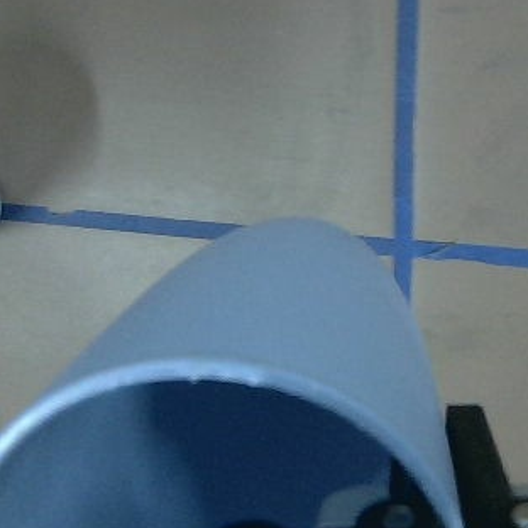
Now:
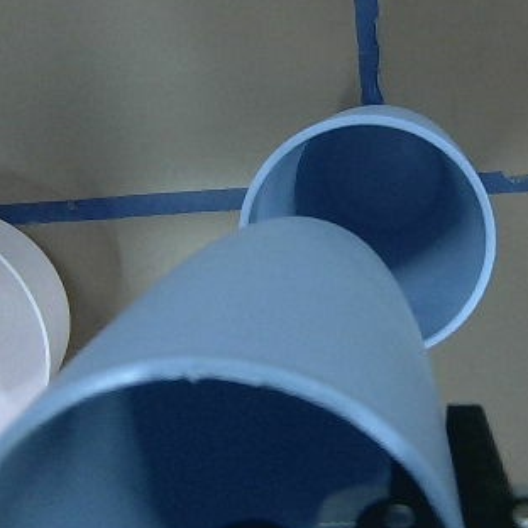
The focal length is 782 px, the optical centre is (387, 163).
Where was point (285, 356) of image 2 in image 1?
moved
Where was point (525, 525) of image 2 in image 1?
on the gripper
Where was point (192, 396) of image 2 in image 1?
moved
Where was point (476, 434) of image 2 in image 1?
on the gripper
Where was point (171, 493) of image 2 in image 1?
moved
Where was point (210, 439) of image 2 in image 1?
moved
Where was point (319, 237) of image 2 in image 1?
moved
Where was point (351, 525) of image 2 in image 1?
on the gripper
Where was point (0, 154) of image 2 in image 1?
out of view
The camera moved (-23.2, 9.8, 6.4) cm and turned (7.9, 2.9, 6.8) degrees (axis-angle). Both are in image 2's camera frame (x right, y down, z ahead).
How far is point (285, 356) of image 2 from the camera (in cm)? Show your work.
Same point in image 1: it moved, so can't triangulate
Depth ≈ 12.4 cm
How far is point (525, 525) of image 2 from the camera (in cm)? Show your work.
Same point in image 1: it moves with the camera, so can't triangulate
Depth ≈ 11.1 cm
